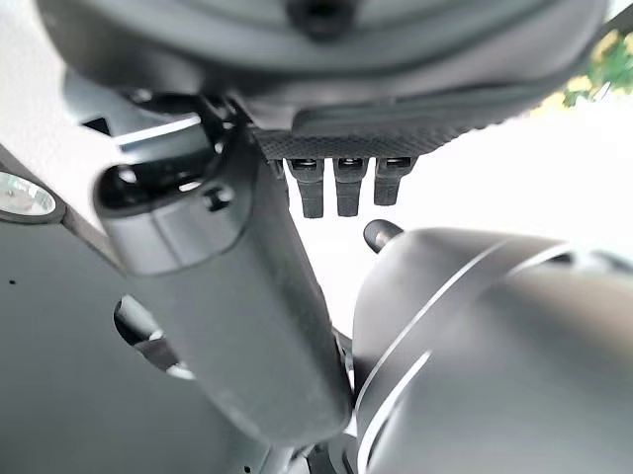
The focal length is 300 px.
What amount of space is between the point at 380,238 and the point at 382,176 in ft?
1.237

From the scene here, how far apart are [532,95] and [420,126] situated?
0.064 ft

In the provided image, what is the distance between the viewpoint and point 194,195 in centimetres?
5.3

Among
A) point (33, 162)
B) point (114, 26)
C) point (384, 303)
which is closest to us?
point (114, 26)

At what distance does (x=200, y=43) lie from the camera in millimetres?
41

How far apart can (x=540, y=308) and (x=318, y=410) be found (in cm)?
6.1

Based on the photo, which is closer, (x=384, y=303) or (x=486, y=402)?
(x=486, y=402)

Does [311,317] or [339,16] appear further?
[311,317]

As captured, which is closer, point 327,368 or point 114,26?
point 114,26

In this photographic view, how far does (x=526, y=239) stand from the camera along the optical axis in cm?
8.2

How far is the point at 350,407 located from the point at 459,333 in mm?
43

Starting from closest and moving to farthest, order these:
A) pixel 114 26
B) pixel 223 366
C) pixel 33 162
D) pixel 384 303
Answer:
pixel 114 26 → pixel 223 366 → pixel 384 303 → pixel 33 162

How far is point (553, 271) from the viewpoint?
0.072m

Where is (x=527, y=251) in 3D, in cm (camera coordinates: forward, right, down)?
(7.6, 5.5, 0.2)

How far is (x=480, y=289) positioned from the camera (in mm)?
75

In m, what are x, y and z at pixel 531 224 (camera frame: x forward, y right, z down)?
(0.494, 0.364, -0.034)

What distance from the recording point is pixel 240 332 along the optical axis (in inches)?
2.57

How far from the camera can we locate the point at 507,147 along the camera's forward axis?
48.2 cm

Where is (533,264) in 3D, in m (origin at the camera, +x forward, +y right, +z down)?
(0.073, 0.054, 0.005)

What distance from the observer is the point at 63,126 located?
0.604 meters

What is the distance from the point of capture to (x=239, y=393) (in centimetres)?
7.4

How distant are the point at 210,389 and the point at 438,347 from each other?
0.056 m

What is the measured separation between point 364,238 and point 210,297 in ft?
1.614
